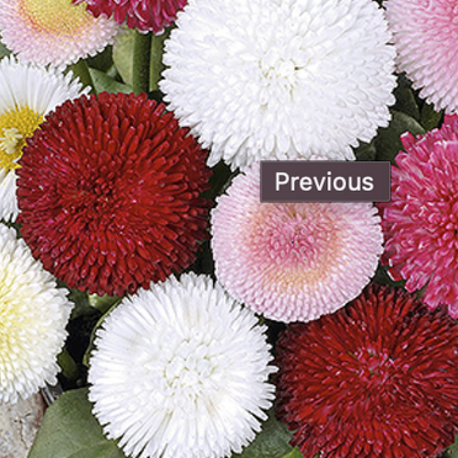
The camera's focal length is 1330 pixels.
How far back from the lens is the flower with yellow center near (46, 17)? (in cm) The estimated depth of the flower with yellow center near (46, 17) from the camera is 30.8 centimetres.
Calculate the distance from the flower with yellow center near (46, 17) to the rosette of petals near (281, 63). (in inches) From the flower with yellow center near (46, 17) to the rosette of petals near (281, 63) it is 2.6 inches.
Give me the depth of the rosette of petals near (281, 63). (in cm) The camera sees the rosette of petals near (281, 63) at a depth of 27.5 centimetres.
